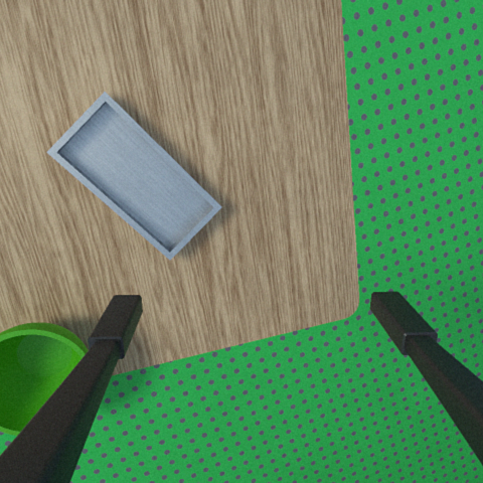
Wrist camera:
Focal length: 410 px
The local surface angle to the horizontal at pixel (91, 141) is 0 deg.
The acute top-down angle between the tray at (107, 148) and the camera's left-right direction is 46 deg.
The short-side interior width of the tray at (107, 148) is 47 millimeters.
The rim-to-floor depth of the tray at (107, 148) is 12 millimeters.
